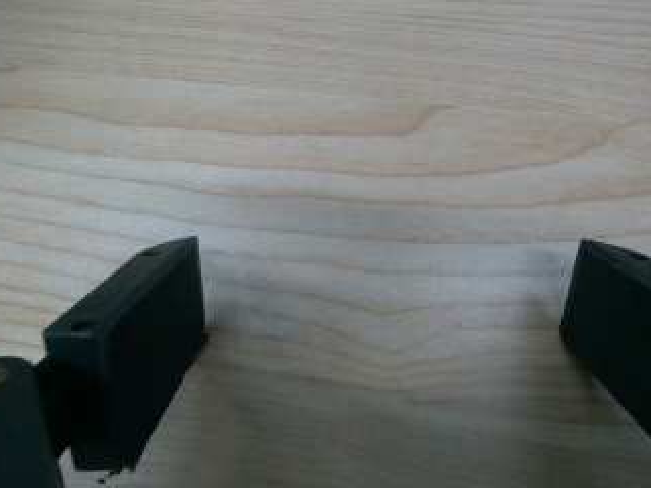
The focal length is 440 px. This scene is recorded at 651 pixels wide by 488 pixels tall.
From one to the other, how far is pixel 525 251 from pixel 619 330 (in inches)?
1.46

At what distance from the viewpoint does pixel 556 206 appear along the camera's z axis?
114 mm

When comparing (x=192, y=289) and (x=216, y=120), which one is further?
(x=216, y=120)

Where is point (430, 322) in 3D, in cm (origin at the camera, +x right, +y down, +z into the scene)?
(2.4, 1.8, 10.1)

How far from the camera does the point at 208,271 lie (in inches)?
4.28

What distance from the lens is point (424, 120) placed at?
129 mm

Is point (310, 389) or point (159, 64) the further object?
point (159, 64)

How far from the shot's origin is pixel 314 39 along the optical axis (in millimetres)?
146

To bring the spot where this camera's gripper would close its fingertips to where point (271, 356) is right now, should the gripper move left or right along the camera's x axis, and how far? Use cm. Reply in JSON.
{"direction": "left", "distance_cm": 2.4}

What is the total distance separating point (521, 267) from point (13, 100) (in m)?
0.156

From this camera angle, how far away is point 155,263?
0.253ft

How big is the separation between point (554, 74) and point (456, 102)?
3.4 centimetres

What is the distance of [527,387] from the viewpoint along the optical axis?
9.3cm

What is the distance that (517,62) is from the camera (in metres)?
0.139

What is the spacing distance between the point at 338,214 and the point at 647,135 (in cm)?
9.3

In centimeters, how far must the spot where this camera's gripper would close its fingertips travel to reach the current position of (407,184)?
2.7

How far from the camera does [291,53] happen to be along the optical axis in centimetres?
14.3

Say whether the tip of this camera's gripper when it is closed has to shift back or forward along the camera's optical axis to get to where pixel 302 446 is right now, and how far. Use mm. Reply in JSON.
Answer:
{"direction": "back", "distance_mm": 22}

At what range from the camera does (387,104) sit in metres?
0.132

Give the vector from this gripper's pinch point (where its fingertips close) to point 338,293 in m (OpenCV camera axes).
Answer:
(-0.009, 0.003, -0.007)

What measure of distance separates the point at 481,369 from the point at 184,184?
0.289 ft

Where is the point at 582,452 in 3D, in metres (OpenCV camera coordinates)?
(0.052, 0.042, 0.087)

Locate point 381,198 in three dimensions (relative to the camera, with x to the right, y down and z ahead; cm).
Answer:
(1.5, -1.2, 11.7)

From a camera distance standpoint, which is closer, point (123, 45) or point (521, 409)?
point (521, 409)

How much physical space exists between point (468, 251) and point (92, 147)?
0.108 m
